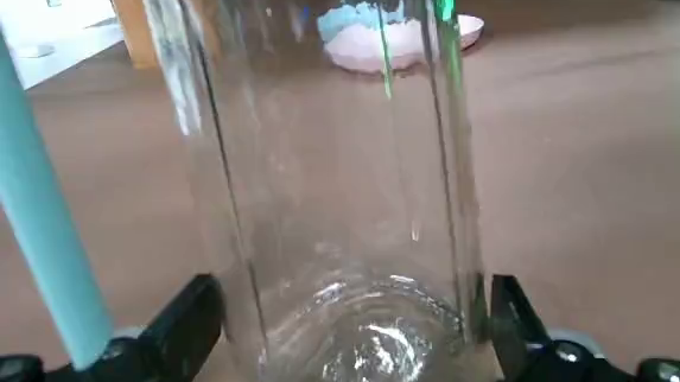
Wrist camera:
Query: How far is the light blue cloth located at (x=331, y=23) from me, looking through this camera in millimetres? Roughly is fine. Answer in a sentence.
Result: The light blue cloth located at (x=331, y=23) is at a depth of 121 mm.
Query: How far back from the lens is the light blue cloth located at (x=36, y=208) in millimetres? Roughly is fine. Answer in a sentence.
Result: Looking through the camera, the light blue cloth located at (x=36, y=208) is about 89 mm away.
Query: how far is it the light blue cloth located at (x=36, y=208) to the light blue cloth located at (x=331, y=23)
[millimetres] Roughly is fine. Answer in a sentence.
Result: Going straight from the light blue cloth located at (x=36, y=208) to the light blue cloth located at (x=331, y=23) covers 77 mm.
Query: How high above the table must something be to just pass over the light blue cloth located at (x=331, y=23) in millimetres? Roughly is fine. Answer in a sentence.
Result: Measured up from the table, the highest point of the light blue cloth located at (x=331, y=23) is at 123 mm.
